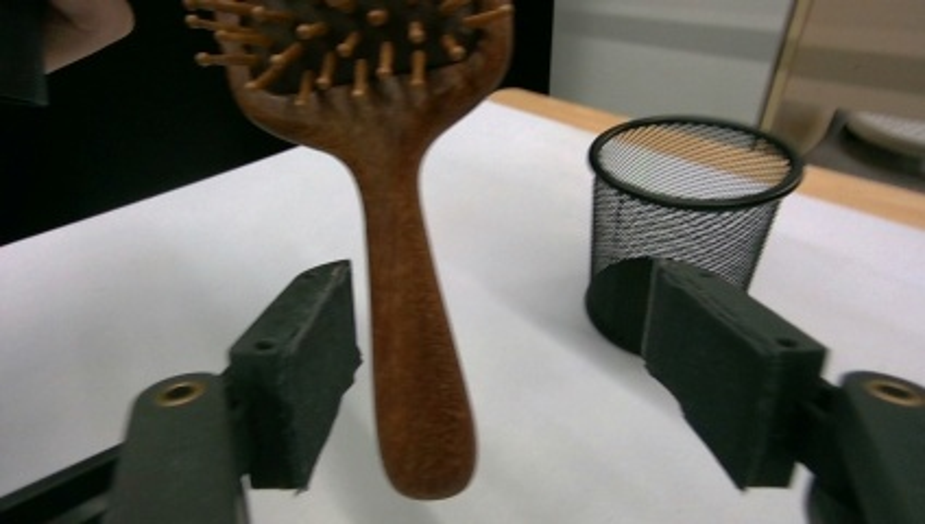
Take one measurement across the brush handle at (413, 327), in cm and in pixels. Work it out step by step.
True size: about 2.1 cm
Endpoints: (373, 332), (447, 323)
Apparent size = sqrt((447 - 373)^2 + (332 - 323)^2) = 75 px
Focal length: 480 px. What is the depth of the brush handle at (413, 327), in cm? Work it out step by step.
Distance from the camera = focal length * true size / apparent size = 480 * 2.1 / 75 = 13.4 cm
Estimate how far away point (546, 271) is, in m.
0.31
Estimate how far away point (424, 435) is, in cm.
13.6
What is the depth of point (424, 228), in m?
0.14
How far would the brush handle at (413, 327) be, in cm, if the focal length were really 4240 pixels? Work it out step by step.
Distance from the camera = focal length * true size / apparent size = 4240 * 2.1 / 75 = 118.7 cm
